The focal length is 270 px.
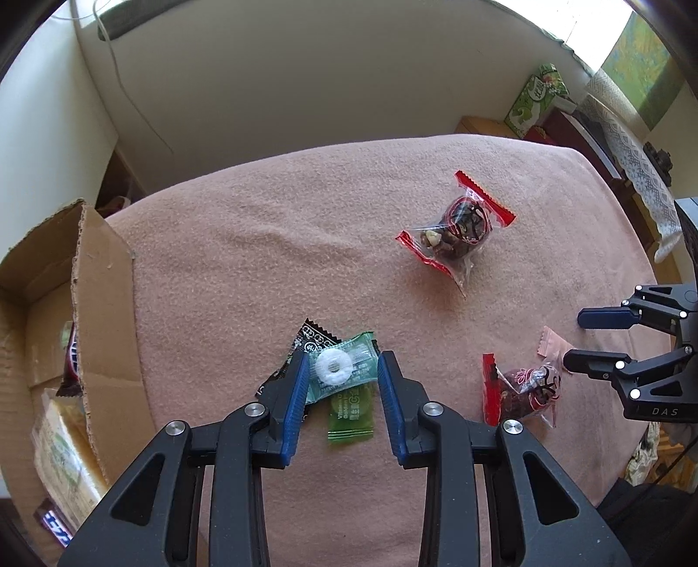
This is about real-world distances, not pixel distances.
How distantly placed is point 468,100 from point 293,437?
0.899m

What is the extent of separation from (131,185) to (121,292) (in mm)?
600

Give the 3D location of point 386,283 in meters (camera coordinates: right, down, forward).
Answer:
(0.025, -0.004, 0.157)

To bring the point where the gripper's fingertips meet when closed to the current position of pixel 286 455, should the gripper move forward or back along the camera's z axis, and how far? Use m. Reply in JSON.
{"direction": "back", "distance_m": 0.065}

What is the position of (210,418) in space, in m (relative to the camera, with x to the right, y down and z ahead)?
(-0.072, 0.069, 0.119)

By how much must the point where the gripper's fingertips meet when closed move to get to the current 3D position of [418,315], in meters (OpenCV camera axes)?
(0.044, -0.020, 0.022)

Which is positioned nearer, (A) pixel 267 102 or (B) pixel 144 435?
(B) pixel 144 435

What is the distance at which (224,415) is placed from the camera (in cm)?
12.1

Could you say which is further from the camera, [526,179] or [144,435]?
[526,179]

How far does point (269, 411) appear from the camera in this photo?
0.077 metres

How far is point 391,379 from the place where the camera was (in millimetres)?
97

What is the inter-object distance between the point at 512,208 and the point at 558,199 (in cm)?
9.3

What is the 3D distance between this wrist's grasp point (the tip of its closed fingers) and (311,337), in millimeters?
20

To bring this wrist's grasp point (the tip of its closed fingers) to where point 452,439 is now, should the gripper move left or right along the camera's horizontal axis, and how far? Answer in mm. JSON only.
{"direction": "right", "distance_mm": 31}

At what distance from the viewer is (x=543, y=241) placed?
7.32 inches

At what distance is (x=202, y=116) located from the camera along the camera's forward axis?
0.419m

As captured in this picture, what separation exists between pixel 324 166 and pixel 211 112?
0.452 m

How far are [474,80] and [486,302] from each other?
757 millimetres

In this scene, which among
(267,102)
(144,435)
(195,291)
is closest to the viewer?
(144,435)

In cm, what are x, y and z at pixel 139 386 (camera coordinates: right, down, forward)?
(-11.5, 5.4, 11.1)

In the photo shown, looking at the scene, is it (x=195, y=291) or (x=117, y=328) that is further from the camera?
(x=195, y=291)

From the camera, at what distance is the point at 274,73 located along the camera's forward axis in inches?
15.68

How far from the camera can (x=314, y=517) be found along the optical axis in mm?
104

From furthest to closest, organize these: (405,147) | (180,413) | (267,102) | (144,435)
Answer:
(267,102), (405,147), (180,413), (144,435)

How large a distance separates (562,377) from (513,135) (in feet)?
2.980

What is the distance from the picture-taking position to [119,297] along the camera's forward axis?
116mm

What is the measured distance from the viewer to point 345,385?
120mm
